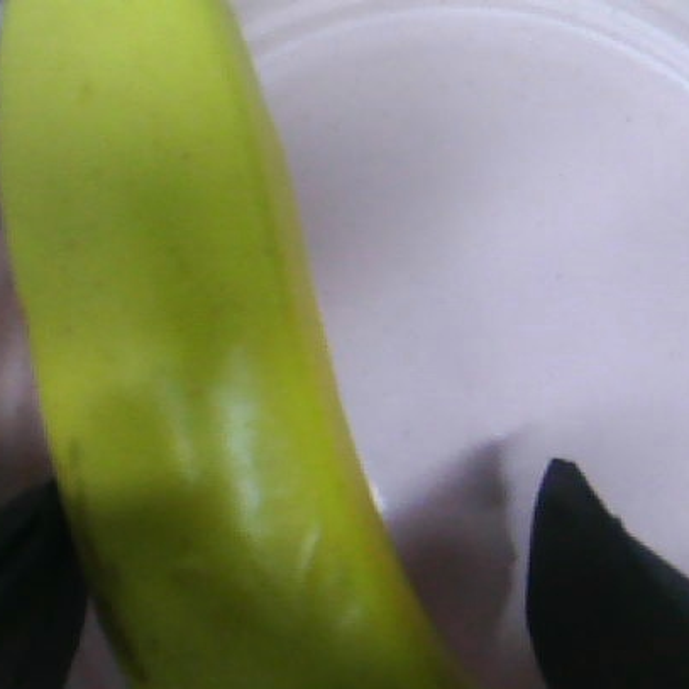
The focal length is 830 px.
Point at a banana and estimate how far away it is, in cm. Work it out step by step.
Location: (297, 686)
Endpoints: (65, 501), (333, 385)
Size in the image = √((333 - 65)² + (501 - 385)²) = 292 px
Real size ≈ 3.4 cm
Depth = focal length × real size / size in the image = 830 × 3.4 / 292 = 9.7 cm
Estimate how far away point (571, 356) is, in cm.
15.0
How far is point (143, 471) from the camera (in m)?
0.092
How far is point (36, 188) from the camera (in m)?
0.094
